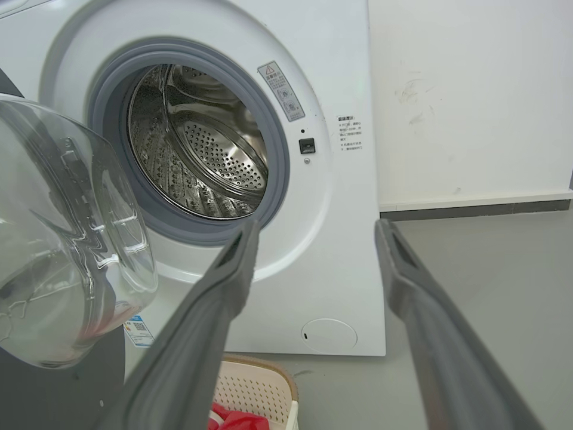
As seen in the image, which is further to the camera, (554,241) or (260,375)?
(554,241)

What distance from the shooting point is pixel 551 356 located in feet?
1.771

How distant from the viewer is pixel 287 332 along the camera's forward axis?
0.621m

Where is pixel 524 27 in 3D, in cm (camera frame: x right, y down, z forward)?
(65.4, -51.7, 73.0)

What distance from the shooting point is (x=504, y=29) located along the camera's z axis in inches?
29.23

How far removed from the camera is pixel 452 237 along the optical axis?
0.947 m

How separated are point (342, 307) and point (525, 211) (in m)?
0.866

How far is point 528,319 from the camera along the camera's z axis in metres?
0.624

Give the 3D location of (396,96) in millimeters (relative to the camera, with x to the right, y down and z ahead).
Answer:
(337, -369, 883)

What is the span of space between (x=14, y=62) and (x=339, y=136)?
0.498 metres

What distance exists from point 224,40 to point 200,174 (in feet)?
1.767

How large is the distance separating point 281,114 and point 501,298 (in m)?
0.705

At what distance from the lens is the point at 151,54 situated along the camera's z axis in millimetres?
415

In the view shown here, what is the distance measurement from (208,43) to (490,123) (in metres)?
0.877

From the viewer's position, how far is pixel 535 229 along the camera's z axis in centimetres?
88.5

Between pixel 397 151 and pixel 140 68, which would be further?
pixel 397 151

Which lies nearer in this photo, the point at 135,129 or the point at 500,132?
the point at 135,129

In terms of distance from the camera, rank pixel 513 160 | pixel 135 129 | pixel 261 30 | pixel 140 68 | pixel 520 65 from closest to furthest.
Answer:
pixel 261 30
pixel 140 68
pixel 135 129
pixel 520 65
pixel 513 160

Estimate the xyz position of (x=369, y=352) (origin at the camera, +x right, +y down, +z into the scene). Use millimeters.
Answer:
(173, 287, 604)

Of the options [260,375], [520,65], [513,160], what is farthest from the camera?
[513,160]

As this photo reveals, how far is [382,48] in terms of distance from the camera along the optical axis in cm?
83.1

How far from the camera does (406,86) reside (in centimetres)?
86.3

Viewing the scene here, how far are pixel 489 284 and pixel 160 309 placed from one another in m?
0.812
